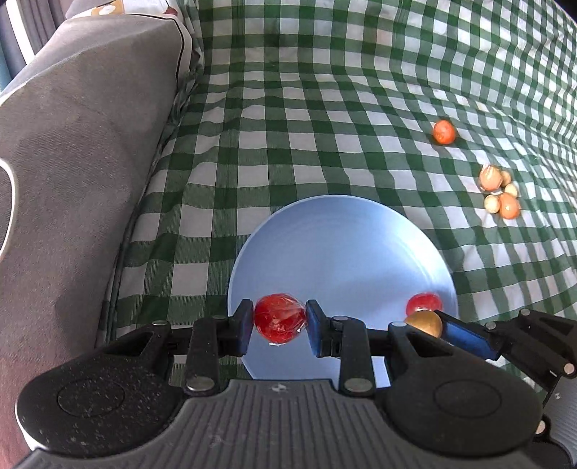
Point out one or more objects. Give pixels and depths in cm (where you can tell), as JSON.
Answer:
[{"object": "wrinkled green-and-white checked cloth", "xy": [325, 126], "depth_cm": 32.6}, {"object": "lone orange fruit", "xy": [444, 132], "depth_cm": 31.6}, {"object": "smooth pale-blue plate", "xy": [343, 245], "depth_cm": 23.5}, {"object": "matte golden-brown ball", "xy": [426, 323]}, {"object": "round red fruit", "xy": [280, 318], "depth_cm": 13.4}]

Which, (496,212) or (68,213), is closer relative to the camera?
(68,213)

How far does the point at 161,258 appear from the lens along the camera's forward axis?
21.9 cm

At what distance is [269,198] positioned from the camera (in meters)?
0.26

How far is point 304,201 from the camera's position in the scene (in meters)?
0.23

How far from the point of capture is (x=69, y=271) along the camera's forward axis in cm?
12.5

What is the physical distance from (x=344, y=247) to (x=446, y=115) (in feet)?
1.18

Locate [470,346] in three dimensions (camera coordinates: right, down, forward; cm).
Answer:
(11.2, 6.3, 12.1)

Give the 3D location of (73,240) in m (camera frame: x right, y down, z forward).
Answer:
(-0.134, 0.000, 0.135)

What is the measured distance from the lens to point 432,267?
0.22 meters

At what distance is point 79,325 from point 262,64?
1.495 ft

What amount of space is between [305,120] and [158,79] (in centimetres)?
19.5

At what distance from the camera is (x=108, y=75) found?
16.7 cm

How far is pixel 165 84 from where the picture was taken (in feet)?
0.89

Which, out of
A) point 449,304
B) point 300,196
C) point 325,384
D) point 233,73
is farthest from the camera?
point 233,73

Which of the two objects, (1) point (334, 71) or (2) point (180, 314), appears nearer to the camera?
(2) point (180, 314)

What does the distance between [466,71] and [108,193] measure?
65.7cm

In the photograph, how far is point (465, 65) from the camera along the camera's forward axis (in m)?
0.37
